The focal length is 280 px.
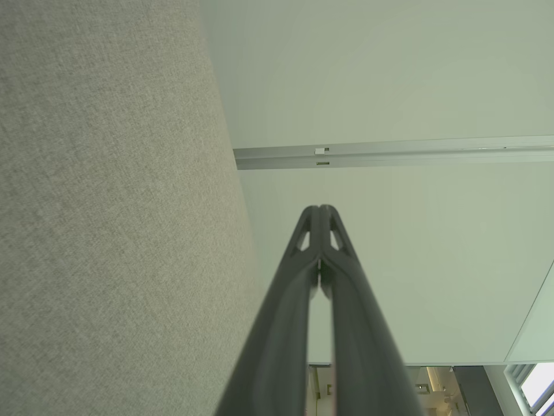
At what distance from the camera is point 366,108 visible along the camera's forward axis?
0.631 m

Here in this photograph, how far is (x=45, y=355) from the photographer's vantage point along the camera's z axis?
15.0 cm

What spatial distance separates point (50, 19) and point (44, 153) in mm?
70

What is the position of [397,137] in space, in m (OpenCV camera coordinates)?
(0.293, -0.171, 0.652)

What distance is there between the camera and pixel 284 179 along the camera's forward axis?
2.471 ft

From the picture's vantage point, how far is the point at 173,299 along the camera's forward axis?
0.833ft

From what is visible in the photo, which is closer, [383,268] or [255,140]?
[255,140]

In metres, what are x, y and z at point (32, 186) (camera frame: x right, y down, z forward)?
(-0.116, -0.010, 0.144)

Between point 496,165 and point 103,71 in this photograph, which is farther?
point 496,165

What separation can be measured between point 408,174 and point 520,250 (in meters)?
0.443

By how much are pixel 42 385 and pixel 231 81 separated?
2.078ft

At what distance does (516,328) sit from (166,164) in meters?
1.267

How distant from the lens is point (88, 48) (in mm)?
173

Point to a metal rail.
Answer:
(448, 152)

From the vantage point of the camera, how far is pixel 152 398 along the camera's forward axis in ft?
0.736

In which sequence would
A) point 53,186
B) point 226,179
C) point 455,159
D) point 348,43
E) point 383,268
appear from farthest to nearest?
point 383,268, point 455,159, point 348,43, point 226,179, point 53,186

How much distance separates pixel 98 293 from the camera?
18.1 cm

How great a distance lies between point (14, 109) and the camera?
13.6 centimetres
